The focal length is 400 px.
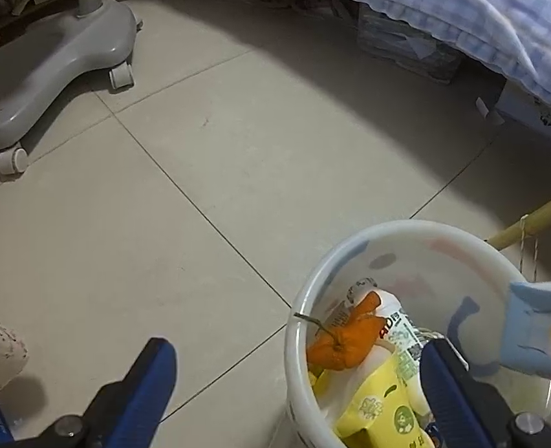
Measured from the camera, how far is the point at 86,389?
0.475 metres

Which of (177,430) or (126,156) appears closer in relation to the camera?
(177,430)

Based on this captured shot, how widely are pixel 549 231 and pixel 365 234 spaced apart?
24.17 inches

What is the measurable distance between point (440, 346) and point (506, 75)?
0.645 metres

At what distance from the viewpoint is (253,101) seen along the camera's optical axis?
2.702ft

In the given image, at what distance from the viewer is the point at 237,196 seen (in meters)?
0.672

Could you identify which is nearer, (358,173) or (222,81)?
(358,173)

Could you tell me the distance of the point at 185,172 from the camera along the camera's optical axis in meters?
0.701

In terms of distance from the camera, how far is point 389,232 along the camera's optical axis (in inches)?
10.33

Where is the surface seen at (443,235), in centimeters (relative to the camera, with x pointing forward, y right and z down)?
(26.7, 12.0, 0.7)

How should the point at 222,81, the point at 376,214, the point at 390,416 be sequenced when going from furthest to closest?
the point at 222,81
the point at 376,214
the point at 390,416

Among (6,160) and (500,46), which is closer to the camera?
(500,46)

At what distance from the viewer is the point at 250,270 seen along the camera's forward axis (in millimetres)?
592

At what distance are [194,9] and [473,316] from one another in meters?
1.181

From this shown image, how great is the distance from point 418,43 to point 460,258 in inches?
30.13

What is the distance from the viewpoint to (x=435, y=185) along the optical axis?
0.700m

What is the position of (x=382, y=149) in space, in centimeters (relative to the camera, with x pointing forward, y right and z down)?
(74.9, 20.7, -14.8)

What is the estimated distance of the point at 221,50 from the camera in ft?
3.105

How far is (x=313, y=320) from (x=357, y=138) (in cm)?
60.3

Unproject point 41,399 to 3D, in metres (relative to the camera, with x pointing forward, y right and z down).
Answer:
(0.460, -0.340, 0.244)

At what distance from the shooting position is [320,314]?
0.854 ft

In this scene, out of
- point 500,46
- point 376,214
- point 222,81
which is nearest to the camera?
point 500,46

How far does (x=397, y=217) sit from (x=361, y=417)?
0.502 metres
